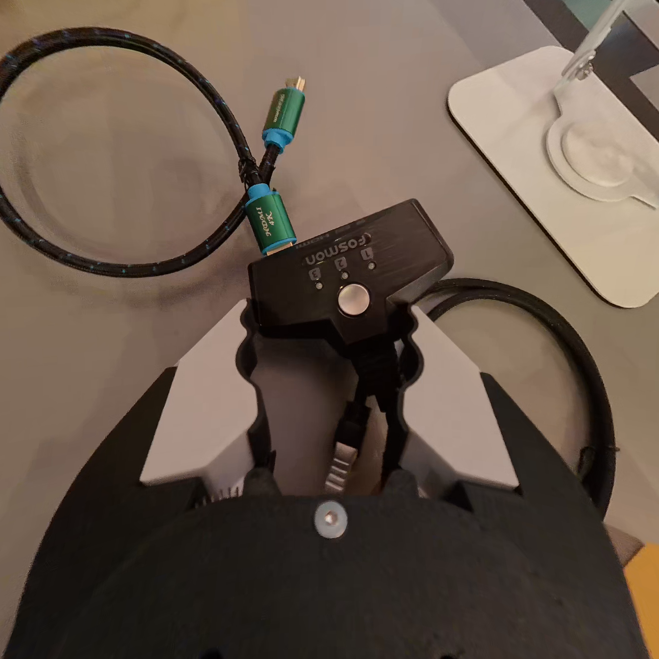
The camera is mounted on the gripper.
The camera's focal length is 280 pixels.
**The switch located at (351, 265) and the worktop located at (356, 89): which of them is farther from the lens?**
The worktop

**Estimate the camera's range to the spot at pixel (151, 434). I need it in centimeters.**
6.8 cm

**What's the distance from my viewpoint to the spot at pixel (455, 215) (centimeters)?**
20.4 cm

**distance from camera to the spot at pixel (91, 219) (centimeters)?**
16.3 cm

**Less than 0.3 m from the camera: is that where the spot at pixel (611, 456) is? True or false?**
True

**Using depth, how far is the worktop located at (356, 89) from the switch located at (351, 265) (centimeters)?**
18.3 cm

